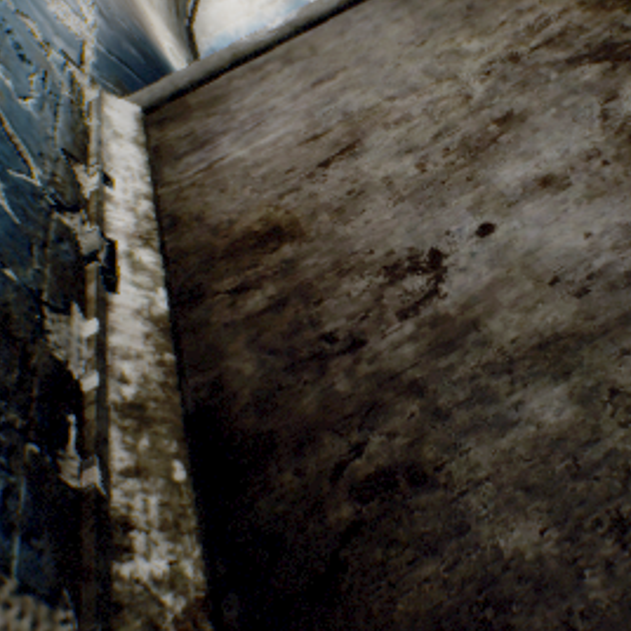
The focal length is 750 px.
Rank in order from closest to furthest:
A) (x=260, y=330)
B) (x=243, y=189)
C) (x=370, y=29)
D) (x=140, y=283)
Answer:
(x=260, y=330) → (x=140, y=283) → (x=243, y=189) → (x=370, y=29)

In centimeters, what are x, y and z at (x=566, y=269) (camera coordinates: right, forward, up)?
(44, 125, 8)

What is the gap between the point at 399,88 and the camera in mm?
2030

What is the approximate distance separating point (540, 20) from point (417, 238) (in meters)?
0.90

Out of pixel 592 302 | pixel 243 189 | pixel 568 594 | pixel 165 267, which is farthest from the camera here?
pixel 243 189

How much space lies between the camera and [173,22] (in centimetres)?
707

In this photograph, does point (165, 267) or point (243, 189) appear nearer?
point (165, 267)

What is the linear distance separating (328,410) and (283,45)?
5.87 feet

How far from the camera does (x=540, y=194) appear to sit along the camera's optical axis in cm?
142

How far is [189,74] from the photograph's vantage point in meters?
2.81

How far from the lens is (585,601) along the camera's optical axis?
865 millimetres

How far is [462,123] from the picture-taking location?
175cm

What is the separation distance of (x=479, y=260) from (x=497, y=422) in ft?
1.24

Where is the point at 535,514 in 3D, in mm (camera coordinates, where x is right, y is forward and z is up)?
(291, 970, -257)

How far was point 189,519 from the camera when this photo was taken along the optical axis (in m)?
1.20

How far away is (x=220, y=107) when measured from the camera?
250cm

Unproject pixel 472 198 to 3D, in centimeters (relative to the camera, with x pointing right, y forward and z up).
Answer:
(33, 151, 24)

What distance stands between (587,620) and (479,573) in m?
0.15

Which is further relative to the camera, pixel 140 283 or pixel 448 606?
pixel 140 283

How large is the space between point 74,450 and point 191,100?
175cm

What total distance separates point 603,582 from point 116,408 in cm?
82

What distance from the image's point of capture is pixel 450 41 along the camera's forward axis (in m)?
2.10
